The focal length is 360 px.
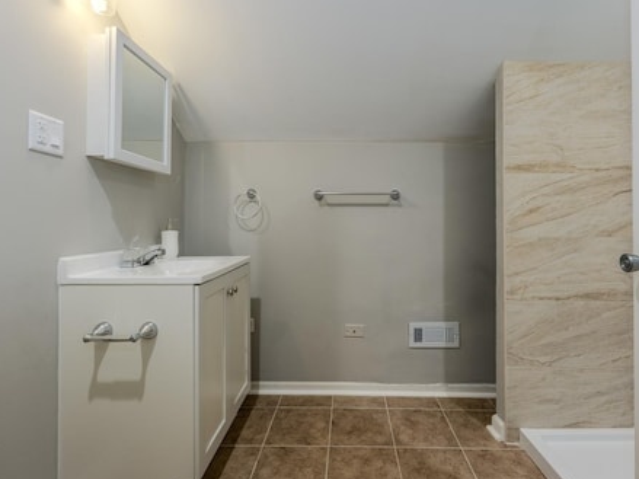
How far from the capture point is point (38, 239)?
1.17 metres

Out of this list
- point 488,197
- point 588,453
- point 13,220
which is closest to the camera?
point 13,220

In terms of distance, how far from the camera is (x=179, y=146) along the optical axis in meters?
2.10

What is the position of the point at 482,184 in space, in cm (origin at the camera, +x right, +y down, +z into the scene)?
(97, -33, 204)

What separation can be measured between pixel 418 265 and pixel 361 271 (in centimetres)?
34

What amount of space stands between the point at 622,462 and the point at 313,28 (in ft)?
7.33

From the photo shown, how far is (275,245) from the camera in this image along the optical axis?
7.09 feet

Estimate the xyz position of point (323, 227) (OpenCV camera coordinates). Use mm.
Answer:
(38, -79, 2132)

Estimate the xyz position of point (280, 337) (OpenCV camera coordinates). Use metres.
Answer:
(-0.22, 0.56, 2.18)

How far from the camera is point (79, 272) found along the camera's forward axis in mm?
1300

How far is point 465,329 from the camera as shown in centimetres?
208

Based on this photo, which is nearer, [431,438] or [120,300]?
[120,300]

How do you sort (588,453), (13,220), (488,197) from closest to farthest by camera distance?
(13,220) → (588,453) → (488,197)

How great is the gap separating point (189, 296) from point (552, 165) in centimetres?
159

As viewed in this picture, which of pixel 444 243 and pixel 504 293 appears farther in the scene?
pixel 444 243

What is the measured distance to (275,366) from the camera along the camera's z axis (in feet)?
7.17

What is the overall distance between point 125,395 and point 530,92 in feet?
6.50

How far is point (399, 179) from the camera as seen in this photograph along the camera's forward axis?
208cm

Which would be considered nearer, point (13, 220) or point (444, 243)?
point (13, 220)

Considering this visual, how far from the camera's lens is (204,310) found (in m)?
1.27

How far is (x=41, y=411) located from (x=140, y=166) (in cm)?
89

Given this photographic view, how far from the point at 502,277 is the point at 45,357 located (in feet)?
5.76

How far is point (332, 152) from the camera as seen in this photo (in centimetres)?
210
